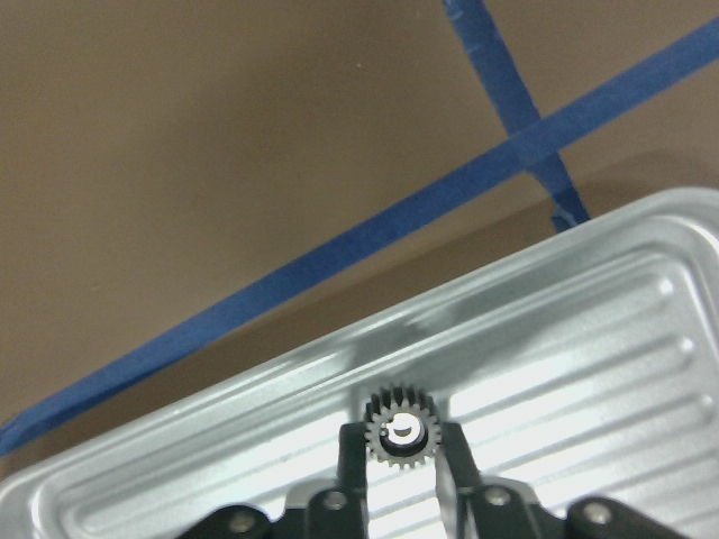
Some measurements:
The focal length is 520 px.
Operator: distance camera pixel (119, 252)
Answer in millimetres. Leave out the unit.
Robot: 161
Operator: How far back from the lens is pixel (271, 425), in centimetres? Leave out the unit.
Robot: 17
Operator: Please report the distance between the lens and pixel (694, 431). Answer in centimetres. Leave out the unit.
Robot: 16
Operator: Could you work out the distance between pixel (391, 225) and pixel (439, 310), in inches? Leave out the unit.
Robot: 1
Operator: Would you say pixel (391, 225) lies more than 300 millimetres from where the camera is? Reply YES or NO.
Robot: NO.
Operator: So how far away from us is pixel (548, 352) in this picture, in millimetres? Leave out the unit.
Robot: 156
